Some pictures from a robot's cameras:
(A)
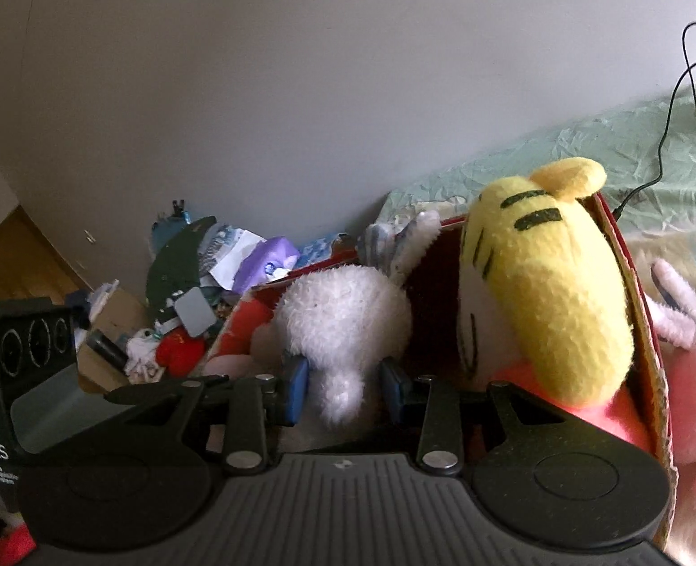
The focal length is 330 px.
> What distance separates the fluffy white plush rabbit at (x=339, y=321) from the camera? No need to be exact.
13 centimeters.
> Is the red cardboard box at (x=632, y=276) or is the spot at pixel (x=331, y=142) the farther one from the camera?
The spot at pixel (x=331, y=142).
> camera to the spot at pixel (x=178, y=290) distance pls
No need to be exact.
51 centimeters.
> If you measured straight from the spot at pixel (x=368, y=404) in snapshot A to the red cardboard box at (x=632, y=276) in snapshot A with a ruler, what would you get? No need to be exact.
11 centimeters.
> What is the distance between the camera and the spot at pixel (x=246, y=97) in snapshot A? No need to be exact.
51 centimeters.
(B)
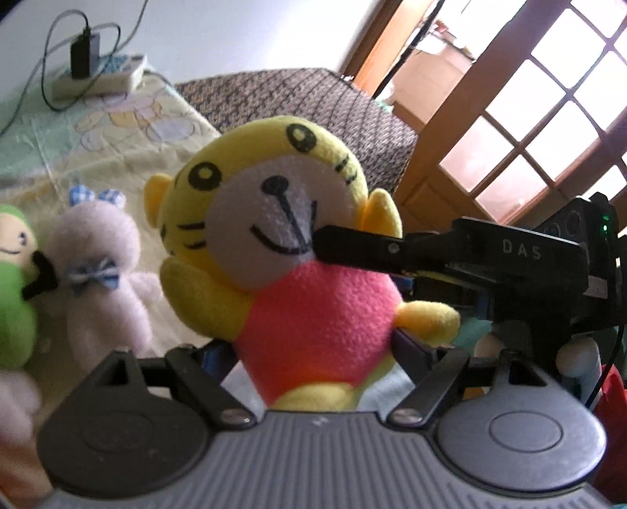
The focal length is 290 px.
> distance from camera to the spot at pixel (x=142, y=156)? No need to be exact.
27 centimeters.
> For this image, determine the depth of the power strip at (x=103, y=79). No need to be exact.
27 centimeters.
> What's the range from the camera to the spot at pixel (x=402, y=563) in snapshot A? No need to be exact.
3 centimeters.
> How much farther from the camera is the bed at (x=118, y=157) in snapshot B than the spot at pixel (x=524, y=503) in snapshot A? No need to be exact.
21 centimeters.
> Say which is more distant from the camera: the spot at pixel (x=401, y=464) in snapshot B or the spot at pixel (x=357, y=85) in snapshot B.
The spot at pixel (x=357, y=85) in snapshot B.
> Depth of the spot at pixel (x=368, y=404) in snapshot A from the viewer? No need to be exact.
12 centimeters.
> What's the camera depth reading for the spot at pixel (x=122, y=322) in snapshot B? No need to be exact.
17 centimeters.
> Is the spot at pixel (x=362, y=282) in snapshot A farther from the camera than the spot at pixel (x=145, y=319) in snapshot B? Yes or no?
No.
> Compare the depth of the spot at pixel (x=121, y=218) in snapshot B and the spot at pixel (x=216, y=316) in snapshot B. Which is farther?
The spot at pixel (x=121, y=218) in snapshot B.
